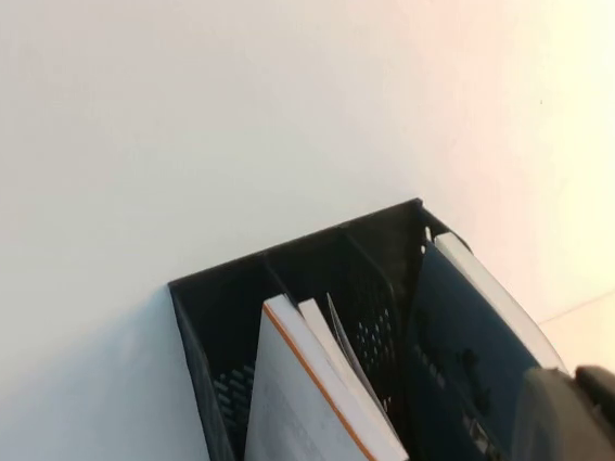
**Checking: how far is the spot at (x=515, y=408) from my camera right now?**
Around 19.1in.

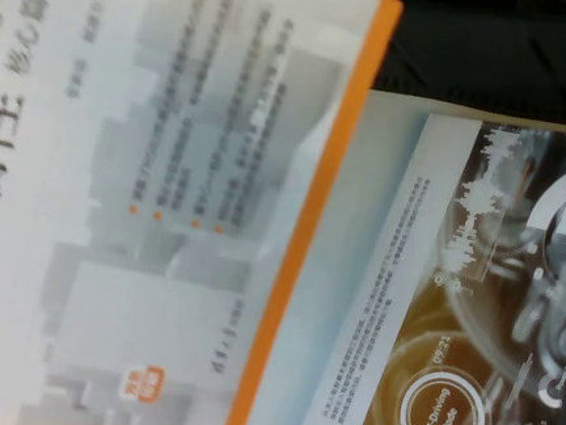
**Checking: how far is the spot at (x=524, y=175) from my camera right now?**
Around 14.2in.

